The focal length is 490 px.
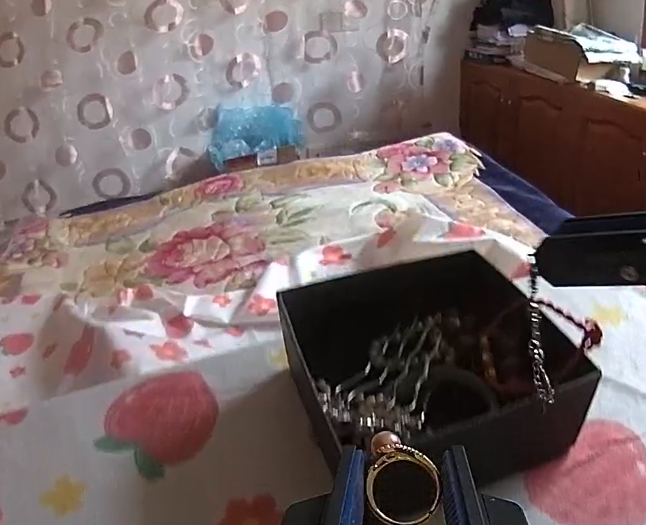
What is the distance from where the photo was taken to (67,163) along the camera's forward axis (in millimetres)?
1816

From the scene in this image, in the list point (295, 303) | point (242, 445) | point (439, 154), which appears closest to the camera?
point (242, 445)

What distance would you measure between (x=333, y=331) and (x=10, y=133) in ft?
6.527

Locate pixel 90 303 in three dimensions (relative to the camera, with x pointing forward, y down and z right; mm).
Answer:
(888, 65, -461)

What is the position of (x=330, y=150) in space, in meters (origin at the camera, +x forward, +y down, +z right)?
(2.125, -0.495, 0.022)

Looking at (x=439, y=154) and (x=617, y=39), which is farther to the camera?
(x=617, y=39)

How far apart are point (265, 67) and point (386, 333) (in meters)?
1.880

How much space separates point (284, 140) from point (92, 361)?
1475mm

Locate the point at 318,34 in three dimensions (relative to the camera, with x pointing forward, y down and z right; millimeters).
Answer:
(1907, -962, -52)

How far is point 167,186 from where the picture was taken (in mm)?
2012

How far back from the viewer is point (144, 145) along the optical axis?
190.2 cm

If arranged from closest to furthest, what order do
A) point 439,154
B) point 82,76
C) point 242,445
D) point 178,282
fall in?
point 242,445
point 178,282
point 439,154
point 82,76

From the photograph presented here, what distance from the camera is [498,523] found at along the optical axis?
77mm

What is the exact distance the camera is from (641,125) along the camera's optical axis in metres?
1.249

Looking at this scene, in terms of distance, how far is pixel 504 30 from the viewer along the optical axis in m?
1.872

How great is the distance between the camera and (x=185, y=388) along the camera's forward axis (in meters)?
0.296

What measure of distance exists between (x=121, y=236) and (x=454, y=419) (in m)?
1.124

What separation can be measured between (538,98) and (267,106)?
1092 millimetres

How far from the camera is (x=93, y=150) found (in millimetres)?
1832

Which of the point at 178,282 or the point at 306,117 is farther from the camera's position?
the point at 306,117

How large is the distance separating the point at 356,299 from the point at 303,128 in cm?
188.4

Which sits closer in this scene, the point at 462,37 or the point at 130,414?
the point at 130,414

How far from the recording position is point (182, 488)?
0.756 feet
